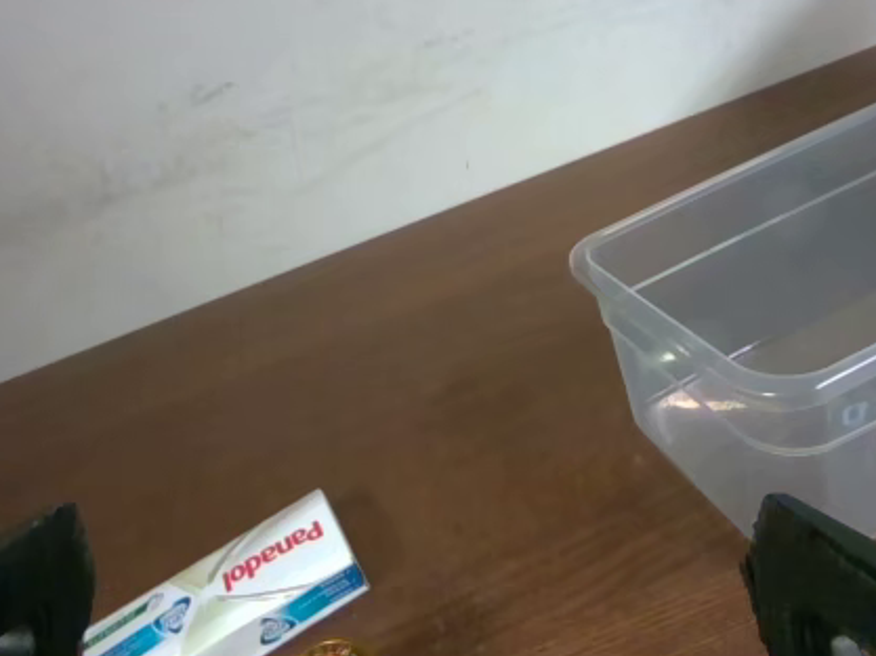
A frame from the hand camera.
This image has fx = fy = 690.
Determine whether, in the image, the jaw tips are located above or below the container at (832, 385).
below
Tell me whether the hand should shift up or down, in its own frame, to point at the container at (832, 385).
down
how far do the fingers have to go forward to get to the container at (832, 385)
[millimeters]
95 millimeters
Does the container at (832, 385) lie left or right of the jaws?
right
